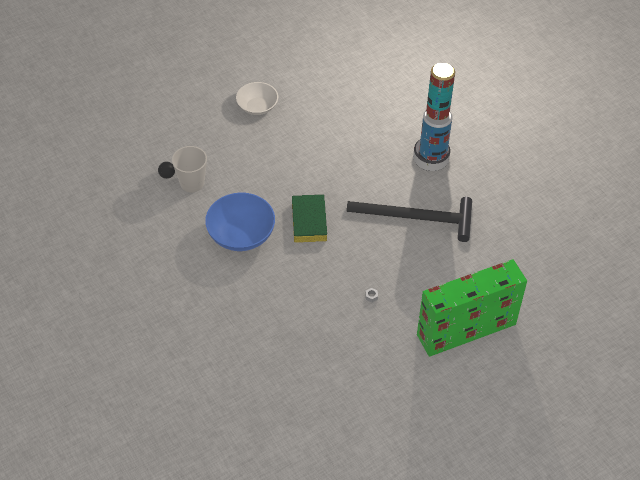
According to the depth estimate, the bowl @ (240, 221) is 2.68 m from the camera.
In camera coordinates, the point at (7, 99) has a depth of 2.90 m.
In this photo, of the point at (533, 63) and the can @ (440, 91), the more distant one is the point at (533, 63).
